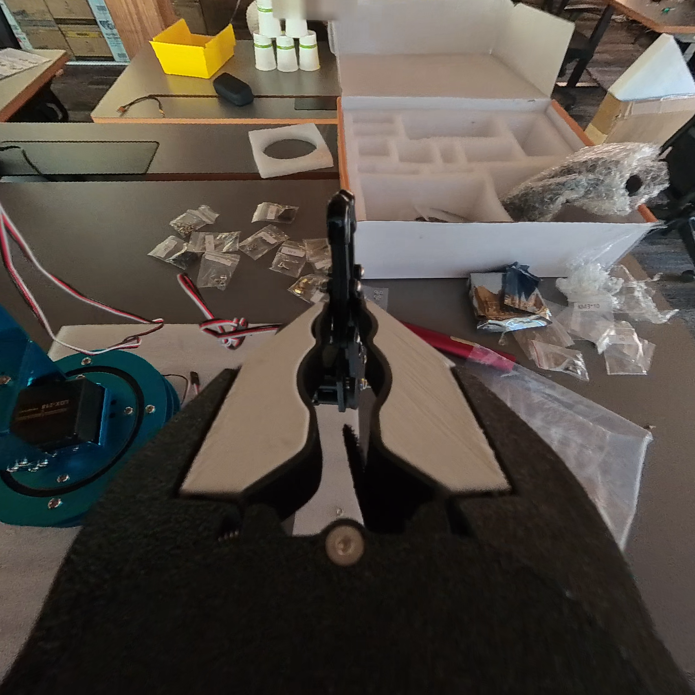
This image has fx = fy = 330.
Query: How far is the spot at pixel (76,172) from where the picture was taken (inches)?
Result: approximately 19.7 inches
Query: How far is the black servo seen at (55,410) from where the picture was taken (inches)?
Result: approximately 8.2 inches
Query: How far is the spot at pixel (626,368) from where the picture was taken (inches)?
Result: approximately 13.8 inches
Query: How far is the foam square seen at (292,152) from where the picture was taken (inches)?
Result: approximately 21.3 inches
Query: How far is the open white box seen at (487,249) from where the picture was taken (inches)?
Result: approximately 14.5 inches
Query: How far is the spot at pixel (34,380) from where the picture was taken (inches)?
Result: approximately 8.5 inches
